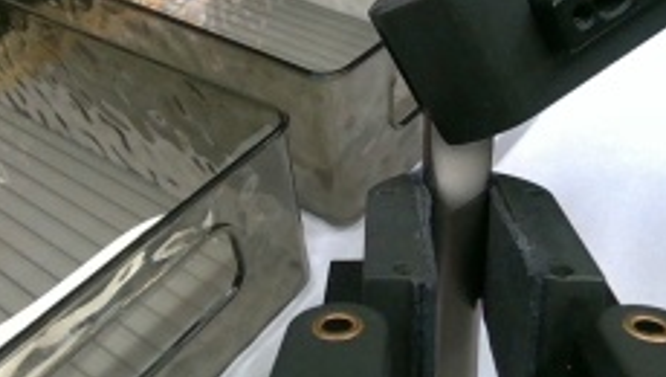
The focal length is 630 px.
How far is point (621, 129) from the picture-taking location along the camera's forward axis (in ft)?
0.982

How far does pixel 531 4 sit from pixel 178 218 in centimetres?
11.7

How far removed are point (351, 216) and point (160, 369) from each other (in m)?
0.105

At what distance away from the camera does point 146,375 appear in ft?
0.622

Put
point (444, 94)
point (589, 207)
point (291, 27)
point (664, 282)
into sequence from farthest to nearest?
point (291, 27)
point (589, 207)
point (664, 282)
point (444, 94)

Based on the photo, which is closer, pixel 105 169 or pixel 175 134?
pixel 175 134

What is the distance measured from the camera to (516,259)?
0.078 meters

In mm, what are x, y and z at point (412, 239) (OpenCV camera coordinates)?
(11, 7, 82)

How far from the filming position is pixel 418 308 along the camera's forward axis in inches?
2.91

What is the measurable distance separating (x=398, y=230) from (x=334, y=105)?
5.70 inches

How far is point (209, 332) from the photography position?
0.677ft

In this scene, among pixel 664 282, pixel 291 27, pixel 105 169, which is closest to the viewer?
pixel 664 282

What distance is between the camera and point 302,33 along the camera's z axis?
393 millimetres

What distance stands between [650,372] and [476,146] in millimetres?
40

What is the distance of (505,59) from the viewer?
0.086 m

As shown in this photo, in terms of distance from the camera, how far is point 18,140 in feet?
1.093

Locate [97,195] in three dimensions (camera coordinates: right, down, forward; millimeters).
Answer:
(-106, 3, 297)

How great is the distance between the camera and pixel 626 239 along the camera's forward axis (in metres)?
0.249

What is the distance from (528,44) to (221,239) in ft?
0.429

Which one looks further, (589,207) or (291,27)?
(291,27)

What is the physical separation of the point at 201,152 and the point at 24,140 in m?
0.131

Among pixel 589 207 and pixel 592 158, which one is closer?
pixel 589 207

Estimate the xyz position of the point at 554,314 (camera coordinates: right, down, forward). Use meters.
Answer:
(0.026, 0.015, 0.072)
